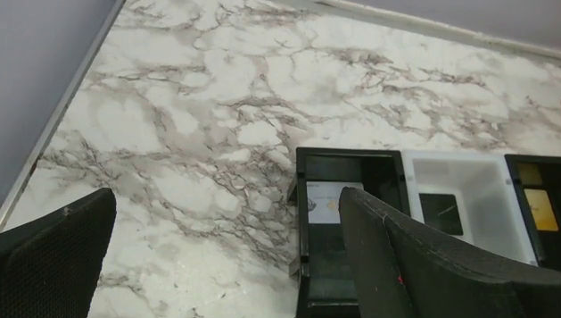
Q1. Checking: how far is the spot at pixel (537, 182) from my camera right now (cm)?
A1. 52

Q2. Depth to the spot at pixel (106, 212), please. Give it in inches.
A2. 5

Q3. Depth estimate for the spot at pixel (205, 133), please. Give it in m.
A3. 0.52

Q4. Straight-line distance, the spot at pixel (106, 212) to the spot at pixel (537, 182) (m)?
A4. 0.55

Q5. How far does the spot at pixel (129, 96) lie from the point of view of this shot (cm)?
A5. 52

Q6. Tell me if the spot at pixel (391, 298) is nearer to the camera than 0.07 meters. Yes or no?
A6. No.

